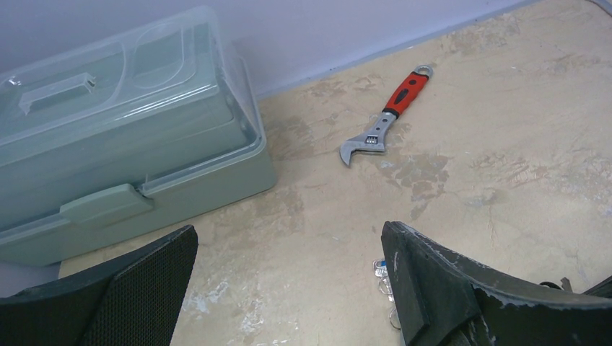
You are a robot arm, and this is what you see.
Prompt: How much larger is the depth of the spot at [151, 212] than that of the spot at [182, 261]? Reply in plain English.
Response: by 306 millimeters

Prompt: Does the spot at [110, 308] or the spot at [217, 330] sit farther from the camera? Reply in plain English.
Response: Farther: the spot at [217, 330]

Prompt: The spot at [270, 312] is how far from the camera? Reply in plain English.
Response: I'd estimate 386 millimeters.

